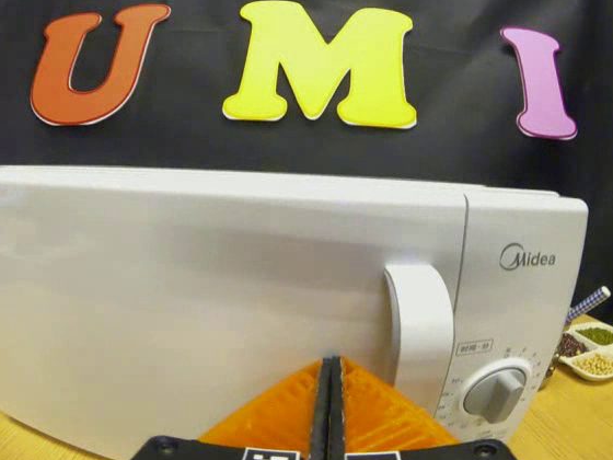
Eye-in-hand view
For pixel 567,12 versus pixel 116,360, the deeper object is pixel 567,12.
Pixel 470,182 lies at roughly 560 mm from the camera.
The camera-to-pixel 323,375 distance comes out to 130 mm.
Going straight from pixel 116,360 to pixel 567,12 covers 1066 mm.
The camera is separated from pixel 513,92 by 538 mm.
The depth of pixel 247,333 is 143 mm.
